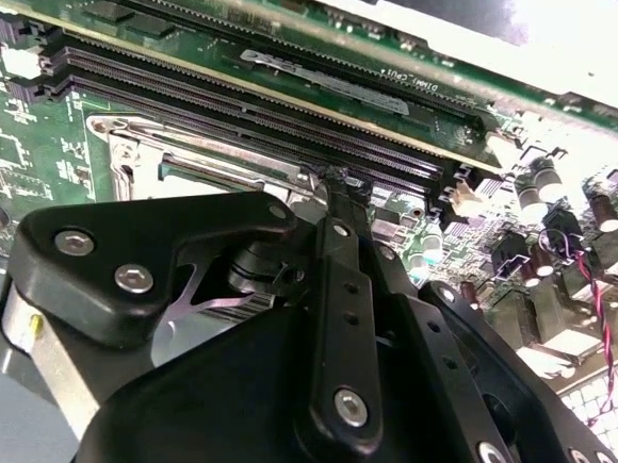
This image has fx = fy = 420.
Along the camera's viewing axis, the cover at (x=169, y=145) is 15.5 centimeters out.
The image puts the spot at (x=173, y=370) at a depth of 6.4 centimeters.
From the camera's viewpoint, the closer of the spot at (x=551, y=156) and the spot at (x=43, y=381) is the spot at (x=43, y=381).
